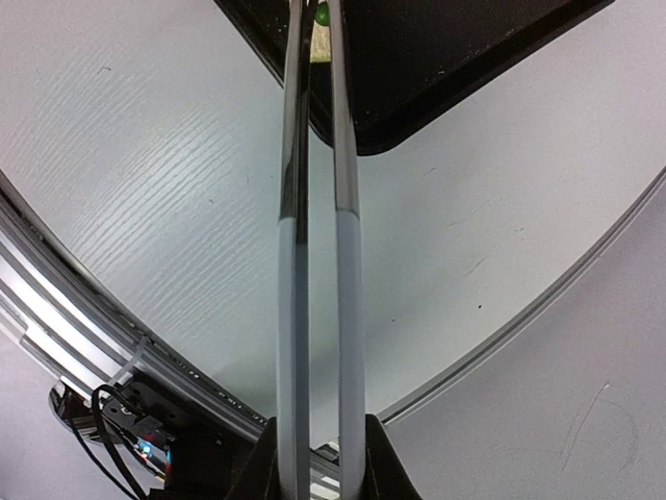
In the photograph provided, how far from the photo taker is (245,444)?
31.8 centimetres

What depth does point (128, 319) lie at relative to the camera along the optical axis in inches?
10.17

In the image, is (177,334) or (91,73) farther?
(177,334)

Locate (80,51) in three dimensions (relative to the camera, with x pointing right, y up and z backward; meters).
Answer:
(-0.163, 0.132, -0.174)

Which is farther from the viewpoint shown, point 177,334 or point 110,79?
point 177,334

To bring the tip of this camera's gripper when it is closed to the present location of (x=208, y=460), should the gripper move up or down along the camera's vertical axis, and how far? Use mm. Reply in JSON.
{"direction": "down", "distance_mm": 132}

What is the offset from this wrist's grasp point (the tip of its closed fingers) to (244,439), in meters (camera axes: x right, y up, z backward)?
(-0.080, -0.134, -0.222)

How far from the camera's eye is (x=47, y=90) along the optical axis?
0.581 ft

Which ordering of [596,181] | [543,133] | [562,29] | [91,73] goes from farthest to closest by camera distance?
[596,181]
[543,133]
[562,29]
[91,73]

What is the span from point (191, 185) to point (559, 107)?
1.020 feet

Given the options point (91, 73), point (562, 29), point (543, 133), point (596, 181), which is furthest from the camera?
point (596, 181)

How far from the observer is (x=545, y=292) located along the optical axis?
0.348 m

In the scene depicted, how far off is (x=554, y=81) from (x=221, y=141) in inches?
10.99

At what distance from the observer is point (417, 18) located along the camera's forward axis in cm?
20.9

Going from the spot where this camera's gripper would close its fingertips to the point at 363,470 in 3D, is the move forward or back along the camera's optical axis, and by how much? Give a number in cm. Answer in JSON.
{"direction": "back", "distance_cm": 3.1}

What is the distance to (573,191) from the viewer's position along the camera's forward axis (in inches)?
11.50

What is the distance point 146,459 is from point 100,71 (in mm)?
337

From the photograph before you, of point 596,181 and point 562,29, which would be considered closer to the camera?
point 562,29

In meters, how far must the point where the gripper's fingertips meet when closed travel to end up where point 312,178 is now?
0.180

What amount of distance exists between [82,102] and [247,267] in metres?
0.169

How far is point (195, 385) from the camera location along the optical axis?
29.2 centimetres

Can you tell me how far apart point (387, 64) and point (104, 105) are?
0.633ft

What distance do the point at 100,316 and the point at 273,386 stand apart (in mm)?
164

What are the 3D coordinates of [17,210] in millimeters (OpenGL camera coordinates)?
(-239, 31, -205)

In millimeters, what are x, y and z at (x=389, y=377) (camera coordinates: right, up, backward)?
(63, -125, -333)

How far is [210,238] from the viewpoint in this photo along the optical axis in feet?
0.804

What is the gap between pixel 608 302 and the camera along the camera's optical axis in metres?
0.316
